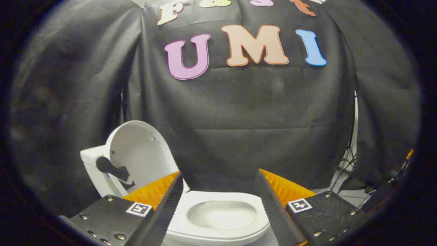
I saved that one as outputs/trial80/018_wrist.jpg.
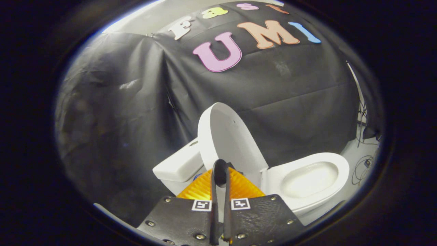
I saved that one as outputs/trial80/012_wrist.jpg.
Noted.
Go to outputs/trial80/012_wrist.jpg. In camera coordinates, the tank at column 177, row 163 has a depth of 18.8 centimetres.
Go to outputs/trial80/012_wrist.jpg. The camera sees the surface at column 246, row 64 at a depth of 56.8 centimetres.
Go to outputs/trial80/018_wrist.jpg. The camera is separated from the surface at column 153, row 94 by 80.6 centimetres.
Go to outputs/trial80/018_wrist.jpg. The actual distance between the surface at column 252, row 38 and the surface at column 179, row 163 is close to 98.3 centimetres.
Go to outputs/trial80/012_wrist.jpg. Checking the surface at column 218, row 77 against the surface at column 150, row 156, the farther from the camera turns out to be the surface at column 218, row 77.
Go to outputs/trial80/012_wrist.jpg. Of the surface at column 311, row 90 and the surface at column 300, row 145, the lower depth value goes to the surface at column 311, row 90.
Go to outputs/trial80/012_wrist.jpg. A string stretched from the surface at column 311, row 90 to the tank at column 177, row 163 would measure 78.0 centimetres.
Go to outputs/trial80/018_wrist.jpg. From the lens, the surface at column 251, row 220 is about 38.4 centimetres away.
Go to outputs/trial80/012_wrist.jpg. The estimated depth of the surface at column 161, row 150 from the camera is 48.1 centimetres.
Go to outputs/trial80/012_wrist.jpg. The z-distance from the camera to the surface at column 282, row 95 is 56.6 centimetres.
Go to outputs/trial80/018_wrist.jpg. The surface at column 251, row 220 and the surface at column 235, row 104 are 63.9 centimetres apart.
